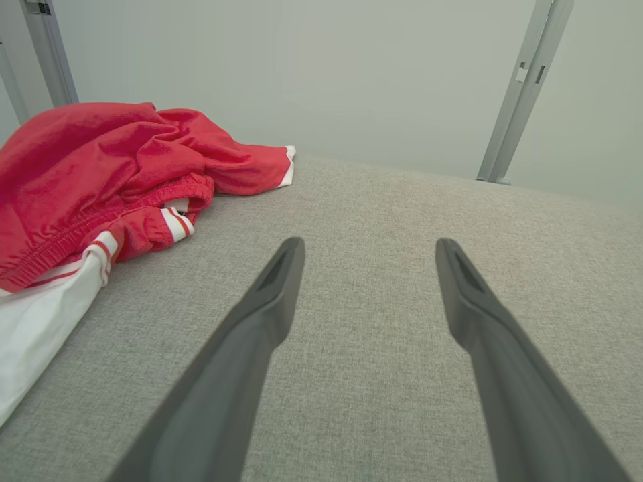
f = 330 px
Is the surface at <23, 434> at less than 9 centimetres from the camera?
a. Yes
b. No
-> b
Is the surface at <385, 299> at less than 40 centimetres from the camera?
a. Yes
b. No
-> a
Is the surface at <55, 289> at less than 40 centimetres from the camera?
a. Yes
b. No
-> a
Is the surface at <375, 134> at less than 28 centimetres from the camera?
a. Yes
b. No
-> b
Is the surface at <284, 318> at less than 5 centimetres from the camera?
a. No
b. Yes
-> a
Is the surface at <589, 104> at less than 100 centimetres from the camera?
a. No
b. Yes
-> b
